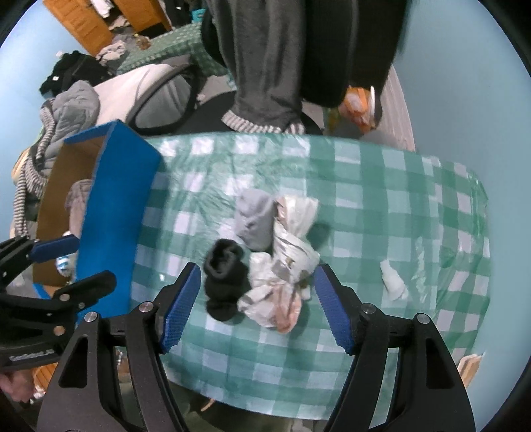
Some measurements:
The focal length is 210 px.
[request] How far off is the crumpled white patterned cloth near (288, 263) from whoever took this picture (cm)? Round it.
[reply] 19
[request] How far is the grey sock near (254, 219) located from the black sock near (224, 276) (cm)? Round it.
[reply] 6
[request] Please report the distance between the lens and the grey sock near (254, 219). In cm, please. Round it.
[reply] 20
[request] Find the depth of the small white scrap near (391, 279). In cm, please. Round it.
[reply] 19
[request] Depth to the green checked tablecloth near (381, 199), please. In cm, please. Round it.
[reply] 22
